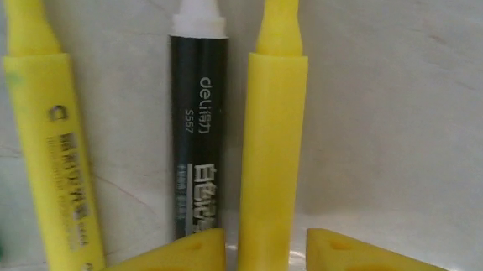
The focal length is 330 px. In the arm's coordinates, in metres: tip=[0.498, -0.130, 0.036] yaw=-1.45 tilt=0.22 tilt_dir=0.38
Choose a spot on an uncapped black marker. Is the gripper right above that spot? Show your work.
Uncapped black marker: at (197, 138)
Spot straight below the gripper: (265, 246)
Gap right in the image ≈ -0.017 m
Gap up in the image ≈ 0.032 m
Image right, in the arm's axes = (cos(yaw), sin(yaw)) = (cos(-1.45), sin(-1.45)) = (0.121, -0.993)
Image up, in the arm's axes = (-sin(yaw), cos(yaw)) = (0.993, 0.121)
Move = gap right × image right + gap up × image up = -0.017 × (0.121, -0.993) + 0.032 × (0.993, 0.121) = (0.030, 0.021) m
Goal = tip + move = (0.498, -0.130) + (0.030, 0.021) = (0.528, -0.109) m
Distance to move = √(0.030² + 0.021²) = 0.037 m
Lined up (within 0.02 m)? 0.037 ≥ 0.02, so no
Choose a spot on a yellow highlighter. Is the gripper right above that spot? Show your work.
Yellow highlighter: at (271, 171)
Spot straight below the gripper: (265, 246)
Gap right in the image ≈ 0.002 m
Gap up in the image ≈ 0.027 m
Image right, in the arm's axes = (cos(yaw), sin(yaw)) = (cos(-1.45), sin(-1.45)) = (0.121, -0.993)
Image up, in the arm's axes = (-sin(yaw), cos(yaw)) = (0.993, 0.121)
Move = gap right × image right + gap up × image up = 0.002 × (0.121, -0.993) + 0.027 × (0.993, 0.121) = (0.027, 0.001) m
Goal = tip + move = (0.498, -0.130) + (0.027, 0.001) = (0.525, -0.129) m
Distance to move = √(0.027² + 0.001²) = 0.027 m
Lined up (within 0.02 m)? 0.027 ≥ 0.02, so no
